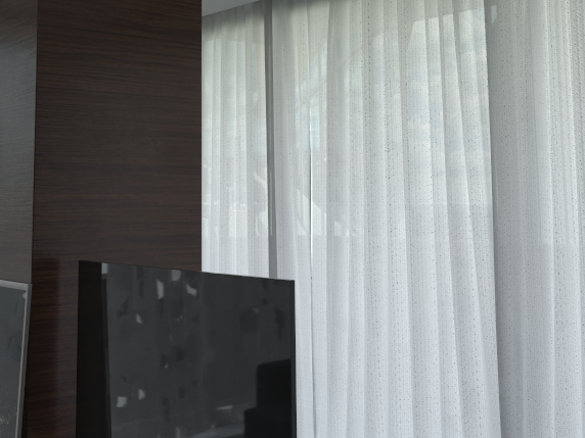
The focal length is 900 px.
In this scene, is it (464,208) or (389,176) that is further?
(389,176)

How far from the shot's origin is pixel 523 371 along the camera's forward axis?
362 centimetres

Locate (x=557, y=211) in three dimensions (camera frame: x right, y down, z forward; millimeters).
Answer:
(980, -32, 3424)

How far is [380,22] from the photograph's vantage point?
4143mm

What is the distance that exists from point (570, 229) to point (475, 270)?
0.49 metres

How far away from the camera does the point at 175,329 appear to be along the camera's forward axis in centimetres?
299

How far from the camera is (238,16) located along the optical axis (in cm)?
490

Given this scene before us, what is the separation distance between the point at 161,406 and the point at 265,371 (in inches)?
22.4

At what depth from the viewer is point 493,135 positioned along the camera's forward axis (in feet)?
11.9

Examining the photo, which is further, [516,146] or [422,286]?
[422,286]

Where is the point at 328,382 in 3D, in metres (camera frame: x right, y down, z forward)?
(0.17, 0.75, 4.37)

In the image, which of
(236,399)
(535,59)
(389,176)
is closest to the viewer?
(236,399)

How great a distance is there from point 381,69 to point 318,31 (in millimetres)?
464

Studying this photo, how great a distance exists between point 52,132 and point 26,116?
128mm

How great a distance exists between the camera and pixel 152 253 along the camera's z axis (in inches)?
150

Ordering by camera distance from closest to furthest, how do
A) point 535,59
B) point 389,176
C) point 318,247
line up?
1. point 535,59
2. point 389,176
3. point 318,247

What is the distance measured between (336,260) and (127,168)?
3.79 ft

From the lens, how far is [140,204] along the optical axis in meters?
3.76

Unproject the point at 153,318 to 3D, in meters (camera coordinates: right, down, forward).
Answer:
(-0.46, 0.33, 3.08)

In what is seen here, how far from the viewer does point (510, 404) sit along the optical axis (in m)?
3.64

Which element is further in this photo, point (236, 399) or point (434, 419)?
point (434, 419)

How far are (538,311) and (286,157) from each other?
1.61 m

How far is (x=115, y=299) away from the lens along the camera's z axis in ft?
10.7
